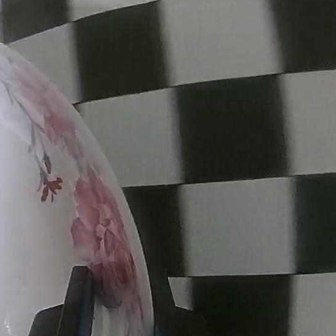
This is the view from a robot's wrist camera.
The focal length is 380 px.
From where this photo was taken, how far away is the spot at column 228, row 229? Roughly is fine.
Around 0.15 m

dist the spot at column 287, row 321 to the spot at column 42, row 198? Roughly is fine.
Around 0.12 m

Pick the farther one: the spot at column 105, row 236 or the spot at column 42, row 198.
The spot at column 42, row 198

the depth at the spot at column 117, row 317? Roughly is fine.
Around 0.11 m

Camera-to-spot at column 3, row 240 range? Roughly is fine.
Around 0.15 m

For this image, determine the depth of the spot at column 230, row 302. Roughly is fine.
Around 0.15 m

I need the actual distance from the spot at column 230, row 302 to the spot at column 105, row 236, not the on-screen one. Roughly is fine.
Around 0.07 m

